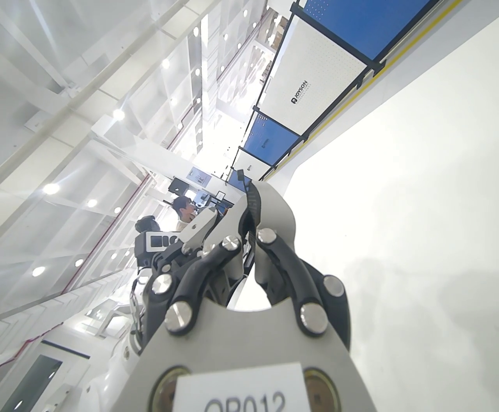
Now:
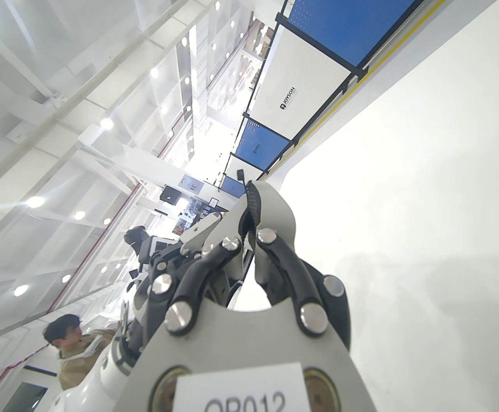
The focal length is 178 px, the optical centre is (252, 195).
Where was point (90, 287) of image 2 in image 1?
[101, 272]
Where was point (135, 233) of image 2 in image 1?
[145, 222]
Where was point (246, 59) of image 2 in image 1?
[258, 50]
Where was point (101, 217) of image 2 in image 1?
[112, 206]
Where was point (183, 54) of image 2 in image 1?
[194, 44]
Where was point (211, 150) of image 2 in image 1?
[219, 143]
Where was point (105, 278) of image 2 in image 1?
[114, 264]
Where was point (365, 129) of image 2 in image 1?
[377, 128]
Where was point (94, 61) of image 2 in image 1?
[107, 52]
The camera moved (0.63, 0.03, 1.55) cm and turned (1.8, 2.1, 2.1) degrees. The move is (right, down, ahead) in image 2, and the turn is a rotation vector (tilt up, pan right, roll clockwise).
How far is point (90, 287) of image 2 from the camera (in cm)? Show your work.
Same point in image 1: (101, 272)
Lens distortion: too large to triangulate
Estimated depth ≈ 665.5 cm
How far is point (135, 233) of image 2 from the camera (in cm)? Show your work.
Same point in image 1: (145, 222)
Lens distortion: small
Corrected for the turn = (145, 222) rotated by (-1.8, -2.1, -2.1) degrees = (136, 233)
Shift in x = 136 - 135 = 1 px, too small to triangulate
Estimated depth ≈ 153.5 cm
